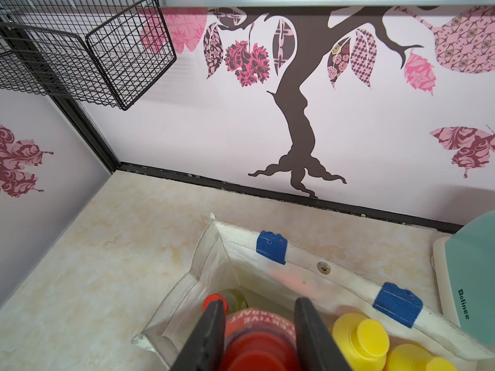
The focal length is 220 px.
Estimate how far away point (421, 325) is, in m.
0.226
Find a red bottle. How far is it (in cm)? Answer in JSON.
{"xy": [260, 363], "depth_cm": 7.0}
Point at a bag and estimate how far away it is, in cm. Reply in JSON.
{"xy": [251, 262], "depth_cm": 31.7}
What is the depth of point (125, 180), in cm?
67.0
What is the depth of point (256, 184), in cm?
63.7
